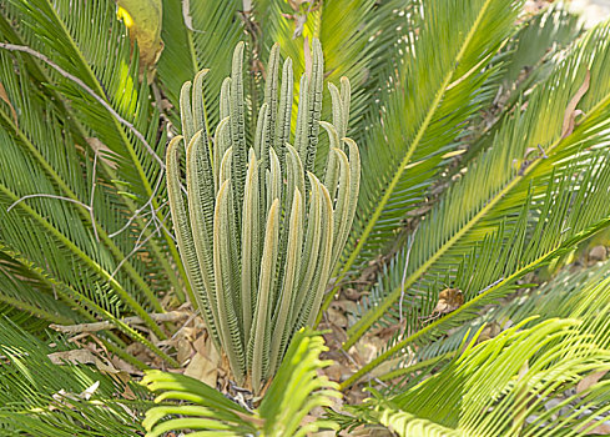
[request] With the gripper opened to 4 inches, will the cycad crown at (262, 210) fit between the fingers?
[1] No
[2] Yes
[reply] 1
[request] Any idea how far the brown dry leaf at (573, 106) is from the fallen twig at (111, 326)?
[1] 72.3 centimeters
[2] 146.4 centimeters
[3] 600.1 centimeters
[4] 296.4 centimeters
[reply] 1
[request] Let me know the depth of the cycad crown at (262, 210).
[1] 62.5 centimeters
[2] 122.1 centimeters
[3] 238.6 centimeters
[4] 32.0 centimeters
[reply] 2
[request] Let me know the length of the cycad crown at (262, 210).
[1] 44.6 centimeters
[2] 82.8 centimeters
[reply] 1
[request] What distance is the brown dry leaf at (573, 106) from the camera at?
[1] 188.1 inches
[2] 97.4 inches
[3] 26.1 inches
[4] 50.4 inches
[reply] 4
